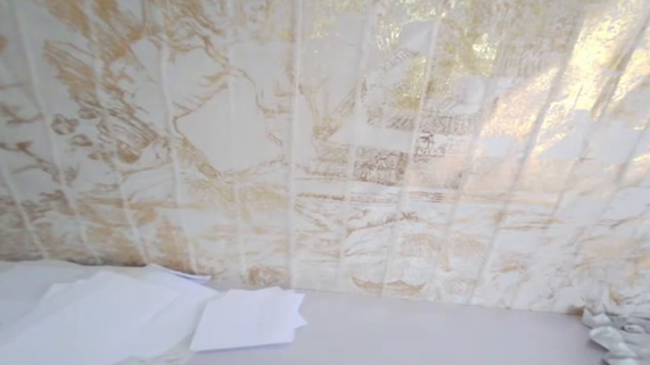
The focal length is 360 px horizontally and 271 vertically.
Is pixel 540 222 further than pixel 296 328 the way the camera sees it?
No

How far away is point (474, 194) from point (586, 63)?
0.216 m

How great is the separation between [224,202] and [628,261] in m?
0.568

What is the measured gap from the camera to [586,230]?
40.8 cm

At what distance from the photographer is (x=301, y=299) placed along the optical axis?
510mm

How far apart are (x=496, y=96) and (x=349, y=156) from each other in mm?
180

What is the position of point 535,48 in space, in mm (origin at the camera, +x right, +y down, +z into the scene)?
(201, -173, 309)

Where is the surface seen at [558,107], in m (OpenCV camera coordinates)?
(0.245, -0.108, 0.331)

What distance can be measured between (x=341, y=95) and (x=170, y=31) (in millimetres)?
178

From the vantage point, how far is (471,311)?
19.67 inches

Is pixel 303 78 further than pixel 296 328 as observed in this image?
No

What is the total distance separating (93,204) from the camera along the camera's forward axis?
533 millimetres

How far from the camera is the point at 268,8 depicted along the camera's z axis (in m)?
0.366

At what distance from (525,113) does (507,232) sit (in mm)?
209

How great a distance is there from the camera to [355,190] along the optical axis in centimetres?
43.0

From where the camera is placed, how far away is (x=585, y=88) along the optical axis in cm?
31.8

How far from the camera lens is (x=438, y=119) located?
0.364 m

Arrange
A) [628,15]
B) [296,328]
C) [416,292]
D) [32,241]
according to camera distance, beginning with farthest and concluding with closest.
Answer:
[32,241] > [416,292] > [296,328] > [628,15]

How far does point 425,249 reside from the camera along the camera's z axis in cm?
46.3

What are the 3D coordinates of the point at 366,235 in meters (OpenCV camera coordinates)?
(0.058, 0.093, 0.467)

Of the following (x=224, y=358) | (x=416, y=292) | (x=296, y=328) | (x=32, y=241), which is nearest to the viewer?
(x=224, y=358)

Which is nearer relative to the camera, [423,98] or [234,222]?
[423,98]

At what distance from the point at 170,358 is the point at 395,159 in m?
0.362
